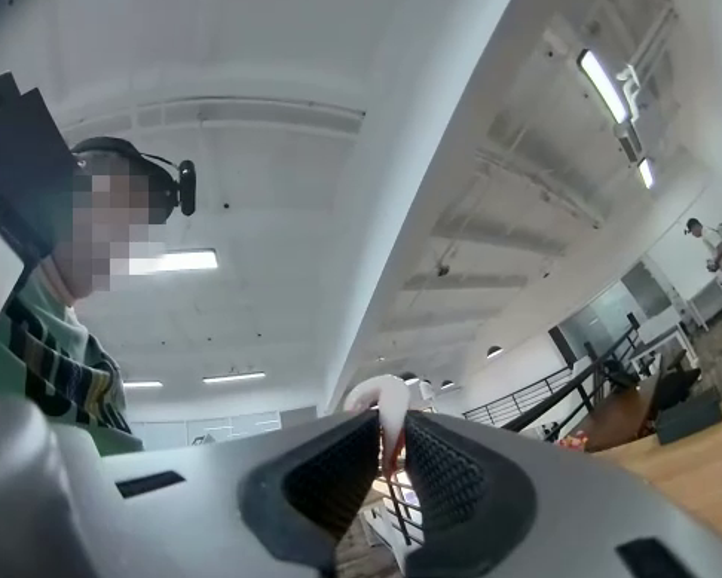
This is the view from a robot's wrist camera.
camera-to-point <205, 171> distance	2.0 m
point <452, 327> farther than point <222, 242> by	3.7 m
depth of point <228, 431>	4.3 m
estimated 3D distance, point <566, 330> to point <266, 287>	8.7 m
nearest pick (point <239, 149>, point <566, 330>)	point <239, 149>
